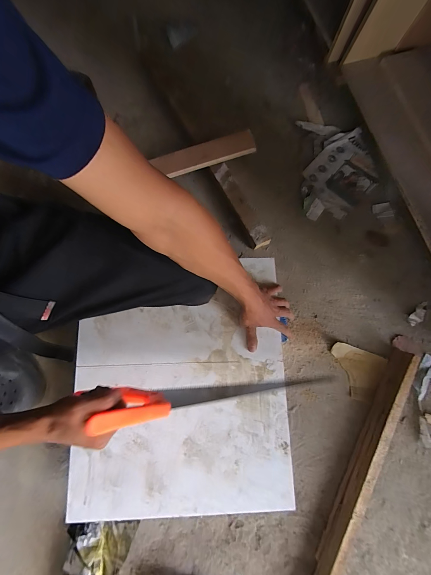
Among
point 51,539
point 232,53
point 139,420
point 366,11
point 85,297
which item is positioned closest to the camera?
point 139,420

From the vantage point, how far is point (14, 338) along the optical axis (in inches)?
14.09

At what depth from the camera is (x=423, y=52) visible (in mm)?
705

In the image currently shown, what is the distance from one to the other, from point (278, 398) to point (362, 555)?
39.3 centimetres

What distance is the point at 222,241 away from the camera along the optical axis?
1.057 feet

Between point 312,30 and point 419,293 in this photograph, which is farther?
point 312,30

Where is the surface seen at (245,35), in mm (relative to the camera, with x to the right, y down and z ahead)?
(106, -876, 866)

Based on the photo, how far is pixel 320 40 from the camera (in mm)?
718

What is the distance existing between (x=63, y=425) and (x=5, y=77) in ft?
1.106

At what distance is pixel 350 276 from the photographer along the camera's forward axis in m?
0.646

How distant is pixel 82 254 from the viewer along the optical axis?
1.217ft

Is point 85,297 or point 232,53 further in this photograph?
point 232,53

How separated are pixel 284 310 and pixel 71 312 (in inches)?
15.69

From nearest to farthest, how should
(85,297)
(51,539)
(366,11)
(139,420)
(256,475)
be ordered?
1. (139,420)
2. (85,297)
3. (256,475)
4. (51,539)
5. (366,11)

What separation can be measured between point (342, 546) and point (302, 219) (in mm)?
723

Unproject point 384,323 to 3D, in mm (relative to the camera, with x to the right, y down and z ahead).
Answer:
(423, 89, 623)

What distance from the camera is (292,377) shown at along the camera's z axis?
599mm

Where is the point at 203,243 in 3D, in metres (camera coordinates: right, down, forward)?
(-0.014, -0.053, 0.301)

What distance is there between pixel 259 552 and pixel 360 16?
135.2cm

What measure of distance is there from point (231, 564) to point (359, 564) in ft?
0.889

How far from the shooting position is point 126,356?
520mm

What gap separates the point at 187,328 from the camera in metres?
0.528

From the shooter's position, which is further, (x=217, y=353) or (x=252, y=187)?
(x=252, y=187)
